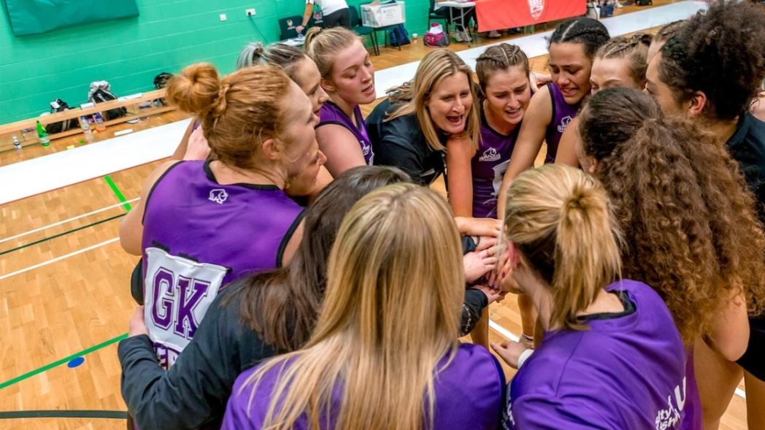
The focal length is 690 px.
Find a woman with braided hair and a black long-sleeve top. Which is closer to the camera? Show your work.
Woman with braided hair: pixel (556, 95), depth ≈ 228.6 cm
Black long-sleeve top: pixel (207, 371), depth ≈ 119.1 cm
Compare the depths: 119.1 < 228.6
Closer to the camera: black long-sleeve top
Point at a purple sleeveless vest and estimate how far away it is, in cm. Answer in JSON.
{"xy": [490, 168], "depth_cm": 239.0}
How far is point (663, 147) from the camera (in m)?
1.27
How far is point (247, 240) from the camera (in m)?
1.39
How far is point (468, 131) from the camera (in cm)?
225.2
